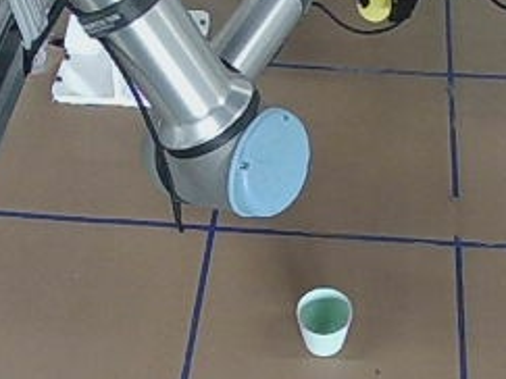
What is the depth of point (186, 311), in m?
1.162
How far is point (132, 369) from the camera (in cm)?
110.6
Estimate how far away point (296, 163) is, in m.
0.844
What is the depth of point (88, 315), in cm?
115.9
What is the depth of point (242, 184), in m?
0.789
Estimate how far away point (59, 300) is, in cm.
117.2
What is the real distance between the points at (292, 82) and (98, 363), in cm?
64.9
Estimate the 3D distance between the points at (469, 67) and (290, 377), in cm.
73.7
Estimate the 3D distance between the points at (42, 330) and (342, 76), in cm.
71.6
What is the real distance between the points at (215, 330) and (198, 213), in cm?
22.1
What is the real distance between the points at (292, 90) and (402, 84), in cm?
20.8
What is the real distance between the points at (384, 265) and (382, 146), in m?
0.248
